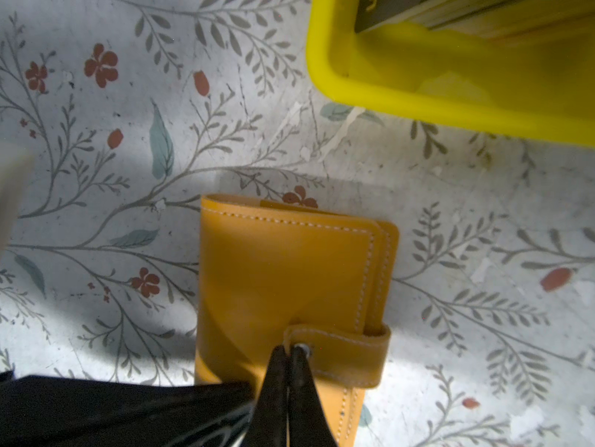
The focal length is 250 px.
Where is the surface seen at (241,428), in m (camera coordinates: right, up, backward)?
(-0.023, -0.079, -0.104)

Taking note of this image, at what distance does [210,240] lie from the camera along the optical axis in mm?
98

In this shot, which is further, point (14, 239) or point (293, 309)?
point (14, 239)

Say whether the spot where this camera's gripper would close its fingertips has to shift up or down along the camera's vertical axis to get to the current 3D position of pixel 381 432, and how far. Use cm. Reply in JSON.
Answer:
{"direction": "down", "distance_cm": 4.6}

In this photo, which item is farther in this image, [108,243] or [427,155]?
[108,243]

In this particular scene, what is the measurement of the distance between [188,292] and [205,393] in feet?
0.14

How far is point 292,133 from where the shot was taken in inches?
4.00

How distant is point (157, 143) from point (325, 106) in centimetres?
7.6

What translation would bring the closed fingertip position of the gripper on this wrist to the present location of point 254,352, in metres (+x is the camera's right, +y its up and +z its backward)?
(-0.014, -0.001, -0.009)

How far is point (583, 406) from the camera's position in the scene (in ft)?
0.35

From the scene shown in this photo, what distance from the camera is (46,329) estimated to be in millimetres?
142

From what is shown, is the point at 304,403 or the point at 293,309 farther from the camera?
the point at 293,309

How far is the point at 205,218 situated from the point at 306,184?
0.04m

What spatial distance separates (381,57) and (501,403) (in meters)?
0.14

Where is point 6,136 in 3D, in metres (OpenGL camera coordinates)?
(-0.148, 0.041, -0.121)

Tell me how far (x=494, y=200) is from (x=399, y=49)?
0.208 feet

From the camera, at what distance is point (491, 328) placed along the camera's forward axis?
106mm

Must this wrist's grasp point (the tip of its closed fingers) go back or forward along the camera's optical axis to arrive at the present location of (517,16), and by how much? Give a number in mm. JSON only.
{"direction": "back", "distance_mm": 25}

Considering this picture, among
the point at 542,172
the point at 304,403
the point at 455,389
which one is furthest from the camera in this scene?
the point at 455,389

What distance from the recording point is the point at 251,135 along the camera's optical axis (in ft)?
0.34

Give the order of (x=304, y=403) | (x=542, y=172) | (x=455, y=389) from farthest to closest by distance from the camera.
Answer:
1. (x=455, y=389)
2. (x=542, y=172)
3. (x=304, y=403)

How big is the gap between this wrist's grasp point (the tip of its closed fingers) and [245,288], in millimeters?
30

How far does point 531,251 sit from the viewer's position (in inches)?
3.86

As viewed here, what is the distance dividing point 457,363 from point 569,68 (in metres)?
0.11

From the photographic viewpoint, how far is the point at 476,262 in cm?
10.2

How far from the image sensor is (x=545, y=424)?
4.35 inches

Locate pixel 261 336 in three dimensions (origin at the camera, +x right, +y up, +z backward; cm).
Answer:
(-1.5, -4.3, -10.2)
